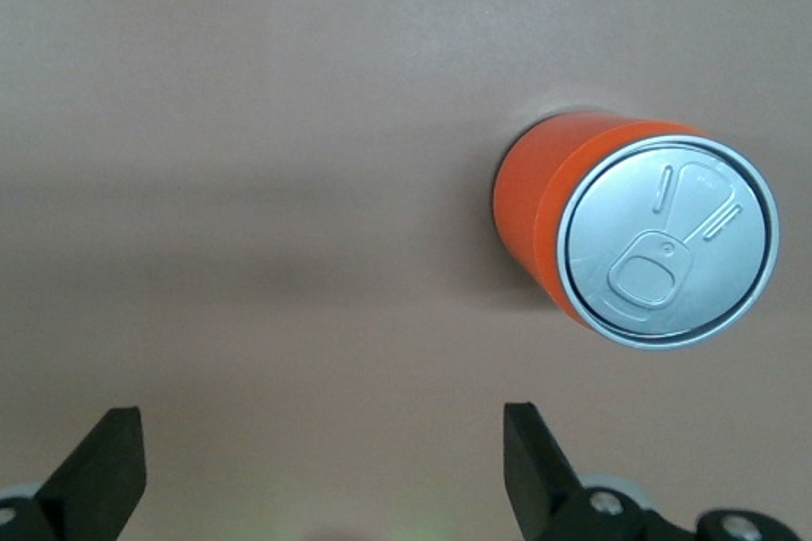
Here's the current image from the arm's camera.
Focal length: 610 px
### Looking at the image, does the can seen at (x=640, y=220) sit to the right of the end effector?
yes

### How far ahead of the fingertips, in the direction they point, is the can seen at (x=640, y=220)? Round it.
around 0.28 meters

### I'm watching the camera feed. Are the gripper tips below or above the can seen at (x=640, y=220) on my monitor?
below

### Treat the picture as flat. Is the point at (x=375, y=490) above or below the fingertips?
below

